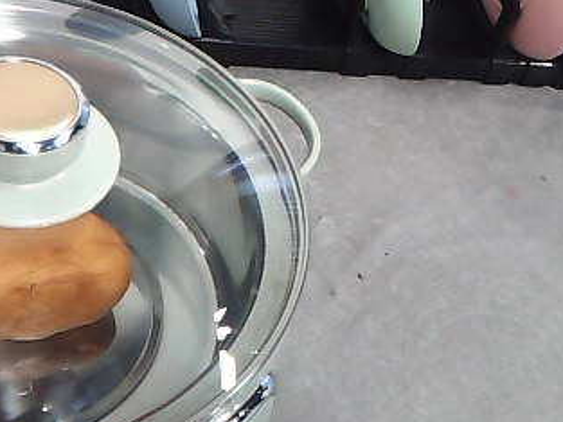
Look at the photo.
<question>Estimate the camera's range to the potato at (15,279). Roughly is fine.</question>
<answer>The potato at (15,279) appears at a camera distance of 37 centimeters.</answer>
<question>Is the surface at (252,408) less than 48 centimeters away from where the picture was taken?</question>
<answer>yes</answer>
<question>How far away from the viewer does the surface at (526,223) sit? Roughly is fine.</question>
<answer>The camera sees the surface at (526,223) at a depth of 60 centimeters.</answer>
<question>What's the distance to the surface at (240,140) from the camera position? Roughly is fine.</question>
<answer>The surface at (240,140) appears at a camera distance of 41 centimeters.</answer>
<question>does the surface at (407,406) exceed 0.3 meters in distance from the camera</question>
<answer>yes</answer>
